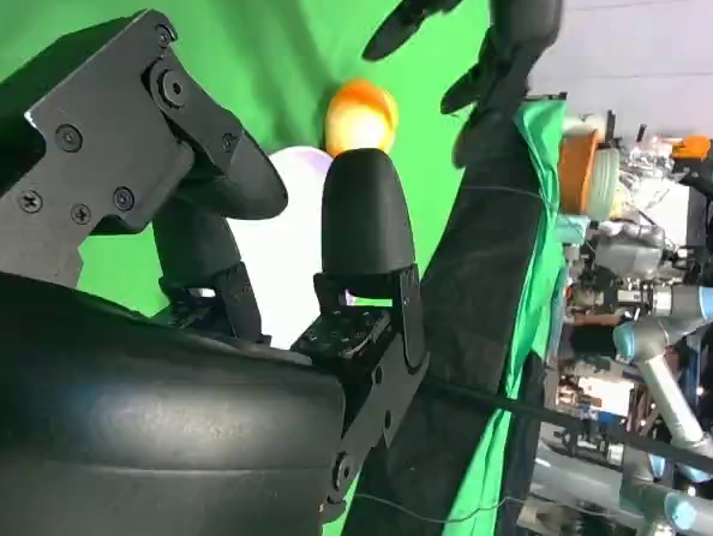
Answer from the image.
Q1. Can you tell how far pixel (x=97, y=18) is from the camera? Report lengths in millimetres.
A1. 214 millimetres

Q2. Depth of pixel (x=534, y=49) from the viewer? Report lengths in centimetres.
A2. 26.7 centimetres

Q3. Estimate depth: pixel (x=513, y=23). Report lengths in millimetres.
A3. 257 millimetres

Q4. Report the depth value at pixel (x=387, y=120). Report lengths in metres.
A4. 0.381 metres

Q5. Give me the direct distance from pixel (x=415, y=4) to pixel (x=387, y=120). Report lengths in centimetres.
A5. 9.1 centimetres

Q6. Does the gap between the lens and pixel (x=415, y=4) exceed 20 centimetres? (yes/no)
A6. yes

